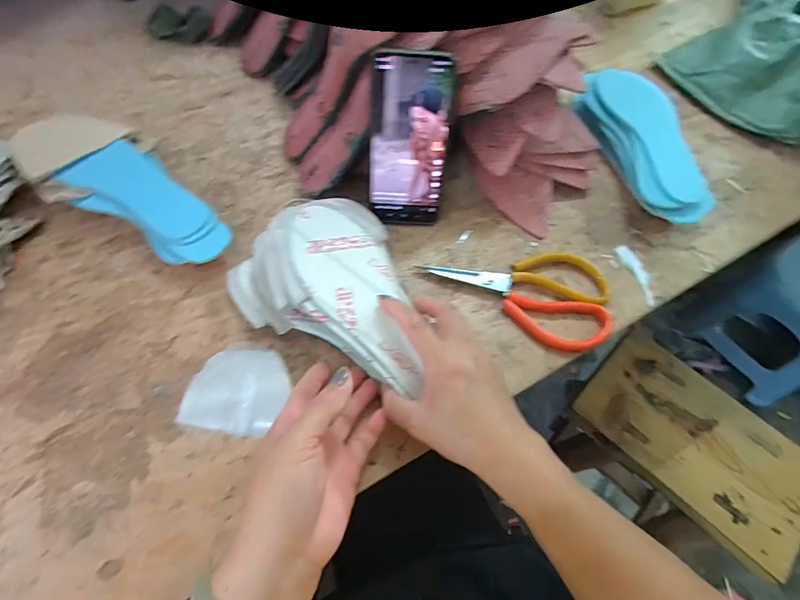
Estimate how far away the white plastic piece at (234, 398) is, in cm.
35.9
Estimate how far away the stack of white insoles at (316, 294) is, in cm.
37.6
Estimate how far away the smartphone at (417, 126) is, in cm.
41.9
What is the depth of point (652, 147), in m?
0.487
